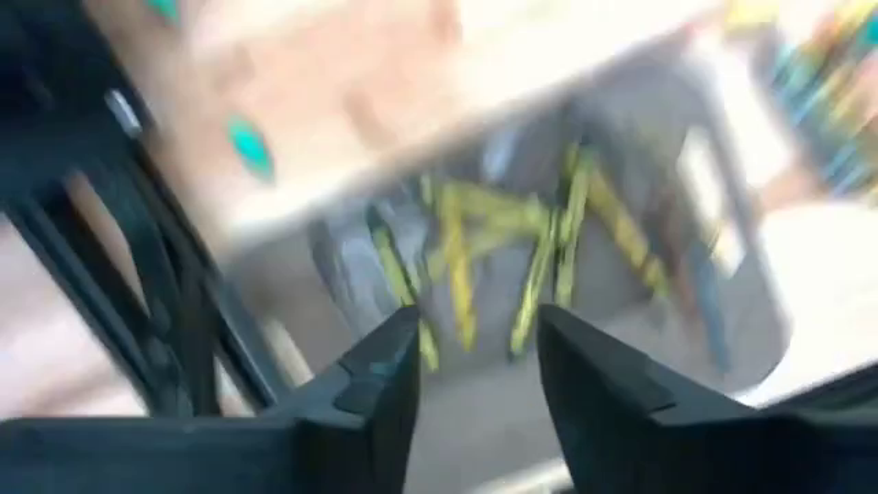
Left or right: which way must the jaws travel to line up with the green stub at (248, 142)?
Left
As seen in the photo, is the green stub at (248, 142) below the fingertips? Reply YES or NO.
NO
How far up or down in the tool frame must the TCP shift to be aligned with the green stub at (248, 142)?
Up by 1.1 in
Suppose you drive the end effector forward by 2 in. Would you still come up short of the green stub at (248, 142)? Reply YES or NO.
YES
